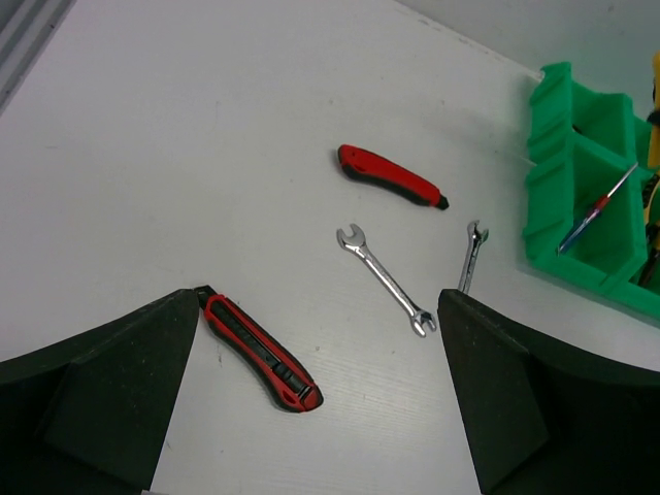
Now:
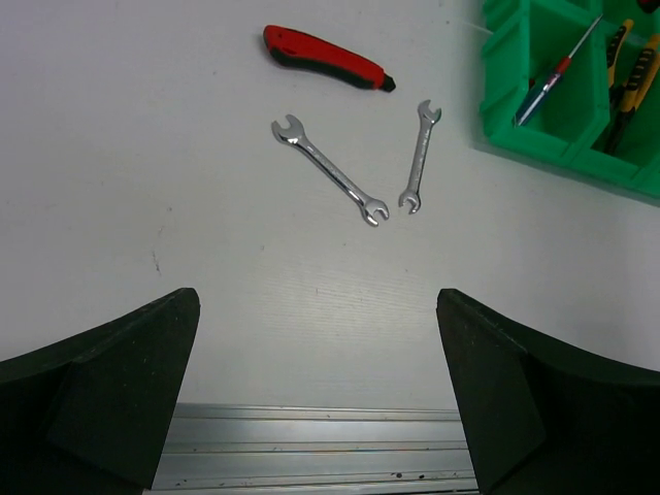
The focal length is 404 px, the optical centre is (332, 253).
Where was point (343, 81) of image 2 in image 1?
[403, 198]
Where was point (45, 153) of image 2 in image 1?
[137, 239]
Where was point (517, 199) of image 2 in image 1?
[556, 322]
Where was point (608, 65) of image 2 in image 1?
[644, 206]
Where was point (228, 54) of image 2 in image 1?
[305, 165]
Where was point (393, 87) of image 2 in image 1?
[446, 206]
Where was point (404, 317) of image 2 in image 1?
[445, 432]
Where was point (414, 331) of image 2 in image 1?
[453, 449]
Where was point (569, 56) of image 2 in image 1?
[608, 195]
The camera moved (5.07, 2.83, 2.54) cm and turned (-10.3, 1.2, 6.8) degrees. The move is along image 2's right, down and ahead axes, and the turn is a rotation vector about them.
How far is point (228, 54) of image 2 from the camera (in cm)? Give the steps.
Match in image 1: (305, 165)
Lens distortion: small
Corrected for the turn = (305, 165) rotated by (10.3, -1.2, -6.8) degrees = (279, 90)
Parallax in x = 279 − 228 = 51 px
Pixels from centre = 279 − 332 = -53 px
Depth = (focal length × move right − pixels from centre × move ahead) ÷ parallax = (404 × 5.07 − (-53) × 2.54) ÷ 51 = (2048.28 − (-134.62)) ÷ 51 = 2182.9 ÷ 51 = 42.8 cm
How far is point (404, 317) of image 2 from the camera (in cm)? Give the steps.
Match in image 1: (445, 432)
Lens distortion: small
Corrected for the turn = (445, 432) rotated by (10.3, -1.2, -6.8) degrees = (445, 337)
Parallax in x = 445 − 404 = 41 px
Pixels from centre = 445 − 332 = 113 px
Depth = (focal length × move right − pixels from centre × move ahead) ÷ parallax = (404 × 5.07 − 113 × 2.54) ÷ 41 = (2048.28 − 287.02) ÷ 41 = 1761.26 ÷ 41 = 43.0 cm
